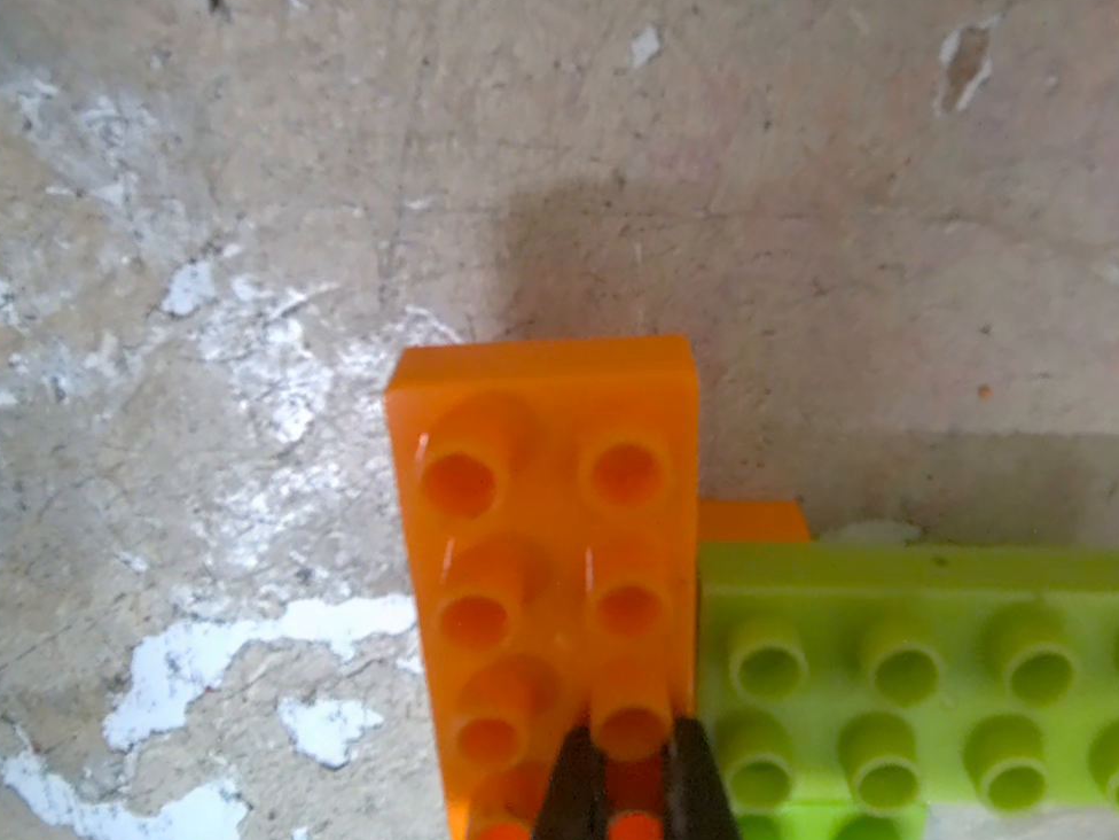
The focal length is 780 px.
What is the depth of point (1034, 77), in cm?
9.2
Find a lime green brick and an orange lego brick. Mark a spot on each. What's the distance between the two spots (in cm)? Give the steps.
Lime green brick: pixel (1006, 678), depth ≈ 9.2 cm
Orange lego brick: pixel (539, 434), depth ≈ 8.1 cm
Offset in the image plane ≈ 6.1 cm
Depth offset = 9.2 - 8.1 = 1.1 cm
Distance = √(offset in the image plane² + depth offset²) = √(6.1² + 1.1²) = 6.2 cm
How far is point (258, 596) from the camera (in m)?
0.116
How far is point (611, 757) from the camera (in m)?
0.090
